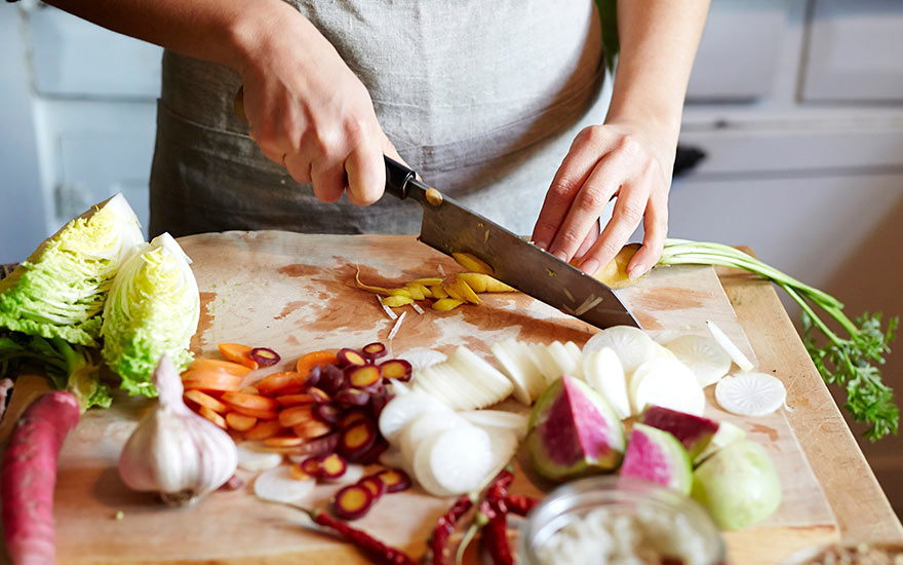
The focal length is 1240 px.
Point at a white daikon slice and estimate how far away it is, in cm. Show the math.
Position in the image: (666, 387)
Edge pixels: (631, 378), (704, 397)
Apparent size = √((704 − 631)² + (397 − 378)²) = 75 px
True size ≈ 5.1 cm
Depth = focal length × true size ÷ apparent size = 1240 × 5.1 ÷ 75 = 84.3 cm
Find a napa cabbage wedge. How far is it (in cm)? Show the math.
Position in the image: (150, 313)
Edge pixels: (129, 393), (168, 235)
Apparent size = √((168 − 129)² + (393 − 235)²) = 163 px
True size ≈ 11.6 cm
Depth = focal length × true size ÷ apparent size = 1240 × 11.6 ÷ 163 = 88.2 cm
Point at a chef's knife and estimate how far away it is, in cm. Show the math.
Position in the image: (507, 254)
Edge pixels: (386, 180), (638, 326)
Apparent size = √((638 − 386)² + (326 − 180)²) = 291 px
True size ≈ 22.6 cm
Depth = focal length × true size ÷ apparent size = 1240 × 22.6 ÷ 291 = 96.3 cm
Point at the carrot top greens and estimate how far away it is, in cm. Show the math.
Position in the image: (828, 350)
Edge pixels: (666, 239), (898, 410)
Apparent size = √((898 − 666)² + (410 − 239)²) = 288 px
True size ≈ 24.0 cm
Depth = focal length × true size ÷ apparent size = 1240 × 24.0 ÷ 288 = 103.3 cm
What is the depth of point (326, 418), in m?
0.82
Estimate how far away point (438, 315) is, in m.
0.98
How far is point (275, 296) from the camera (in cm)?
99.9
